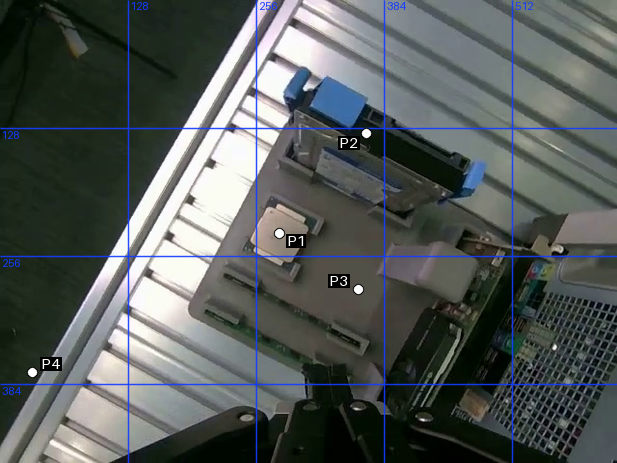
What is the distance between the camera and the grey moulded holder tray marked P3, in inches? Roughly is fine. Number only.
14

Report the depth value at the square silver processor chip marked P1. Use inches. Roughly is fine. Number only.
13

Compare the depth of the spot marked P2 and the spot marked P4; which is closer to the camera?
spot marked P2

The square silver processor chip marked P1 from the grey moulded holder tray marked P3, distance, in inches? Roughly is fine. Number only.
4

